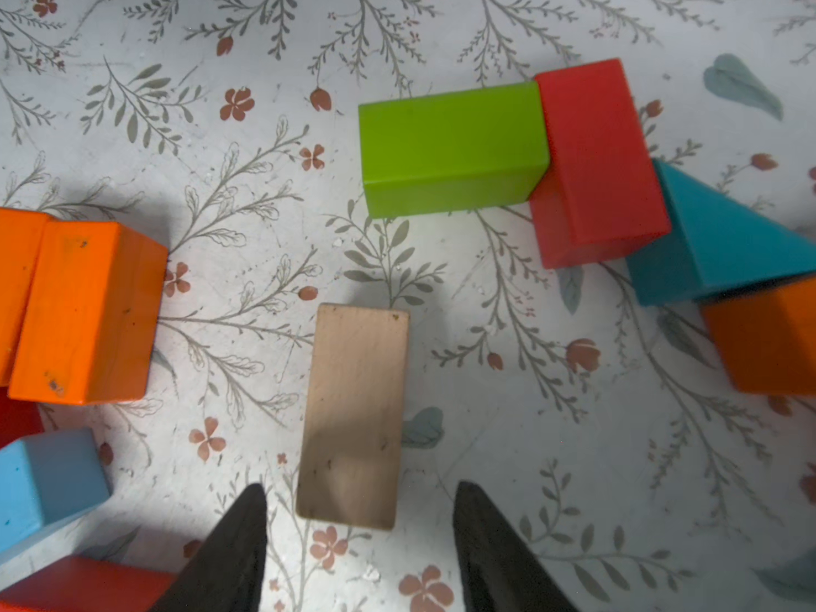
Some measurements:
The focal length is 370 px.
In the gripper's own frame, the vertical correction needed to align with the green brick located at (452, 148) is 0.073 metres up.
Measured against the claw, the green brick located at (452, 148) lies right.
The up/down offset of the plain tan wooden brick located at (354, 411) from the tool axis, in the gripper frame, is 0.009 metres up.
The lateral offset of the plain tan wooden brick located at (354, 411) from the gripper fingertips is 0.004 metres left.
